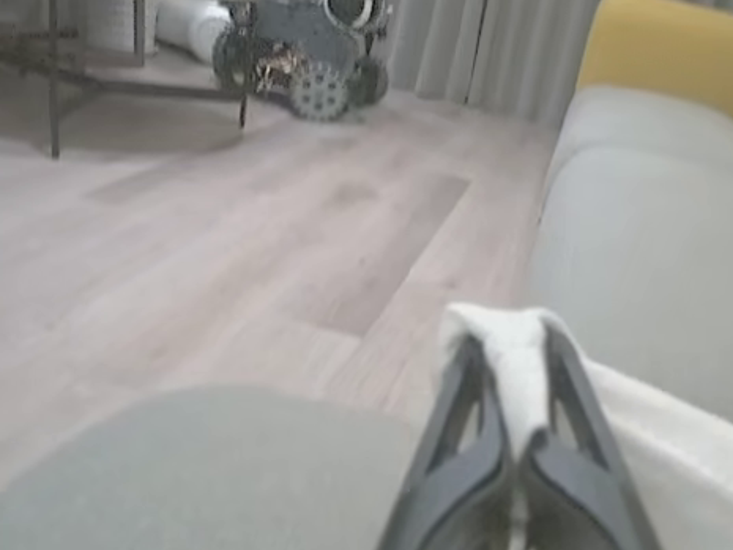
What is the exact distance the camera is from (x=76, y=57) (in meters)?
2.980

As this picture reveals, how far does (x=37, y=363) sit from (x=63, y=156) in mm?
964

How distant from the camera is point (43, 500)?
0.385 meters

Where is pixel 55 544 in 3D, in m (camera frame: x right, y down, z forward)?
(-0.132, 0.117, 0.358)

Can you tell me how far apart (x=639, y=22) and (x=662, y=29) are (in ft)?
0.280

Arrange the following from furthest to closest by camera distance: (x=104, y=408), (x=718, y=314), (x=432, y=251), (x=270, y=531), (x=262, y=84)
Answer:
(x=262, y=84) → (x=432, y=251) → (x=104, y=408) → (x=718, y=314) → (x=270, y=531)

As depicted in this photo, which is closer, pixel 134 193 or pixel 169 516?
pixel 169 516

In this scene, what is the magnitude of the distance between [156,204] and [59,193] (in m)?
0.194

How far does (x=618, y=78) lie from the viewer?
2653 millimetres

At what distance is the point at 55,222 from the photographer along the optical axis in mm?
1609

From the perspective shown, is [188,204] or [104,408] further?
[188,204]

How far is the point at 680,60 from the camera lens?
254.9 centimetres

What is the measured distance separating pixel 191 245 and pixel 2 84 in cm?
126.6

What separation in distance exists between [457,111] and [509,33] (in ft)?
1.493

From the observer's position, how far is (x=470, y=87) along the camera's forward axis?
11.881 feet

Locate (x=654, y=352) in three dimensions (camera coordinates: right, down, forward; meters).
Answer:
(0.252, 0.068, 0.645)

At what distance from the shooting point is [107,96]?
2.576m

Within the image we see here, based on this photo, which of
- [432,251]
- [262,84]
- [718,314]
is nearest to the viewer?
[718,314]

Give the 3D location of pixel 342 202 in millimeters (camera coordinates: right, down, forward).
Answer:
(-52, -182, 1997)

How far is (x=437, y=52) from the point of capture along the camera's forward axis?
3609mm

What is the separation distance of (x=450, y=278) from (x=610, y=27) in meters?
1.475

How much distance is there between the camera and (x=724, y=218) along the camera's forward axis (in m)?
1.077

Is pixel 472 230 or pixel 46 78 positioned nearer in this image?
pixel 472 230
